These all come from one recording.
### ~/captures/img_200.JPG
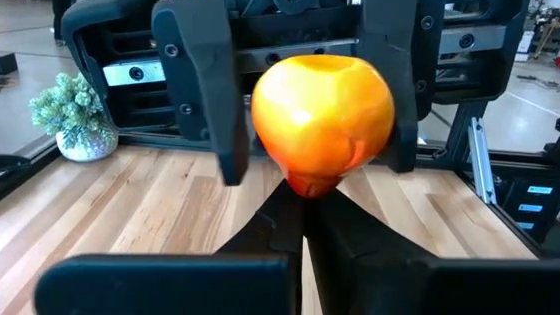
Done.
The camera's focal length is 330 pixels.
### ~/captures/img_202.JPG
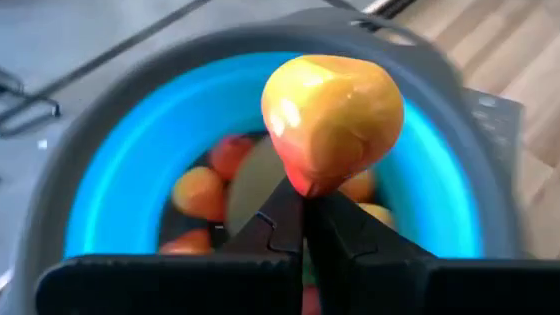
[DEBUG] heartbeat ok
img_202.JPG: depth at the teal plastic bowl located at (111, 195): 6.6 in
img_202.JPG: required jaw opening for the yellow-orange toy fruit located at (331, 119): 1.4 in
